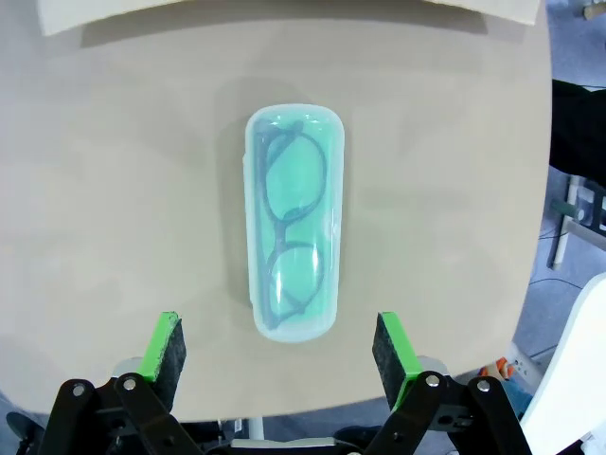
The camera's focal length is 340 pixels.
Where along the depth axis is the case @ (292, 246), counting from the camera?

22.6 centimetres

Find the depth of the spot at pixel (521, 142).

24.8 centimetres

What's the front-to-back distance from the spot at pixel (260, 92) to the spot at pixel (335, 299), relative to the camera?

4.4 centimetres

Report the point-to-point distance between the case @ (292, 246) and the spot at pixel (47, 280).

20.6 centimetres

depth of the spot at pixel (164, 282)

24.2 centimetres

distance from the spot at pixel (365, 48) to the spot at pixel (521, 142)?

15.9 centimetres

